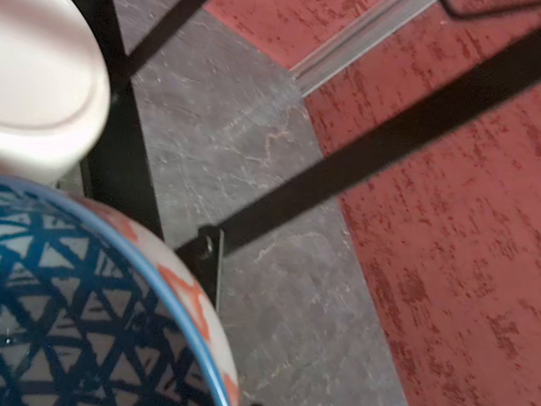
Is the separation between the spot at (460, 336) and the camera under 900 millimeters?
Answer: Yes
Is the separation between the spot at (166, 296) and the camera under 100 millimeters?
Answer: Yes
Is the separation between the spot at (30, 121) and the camera under 50 millimeters?
Answer: No
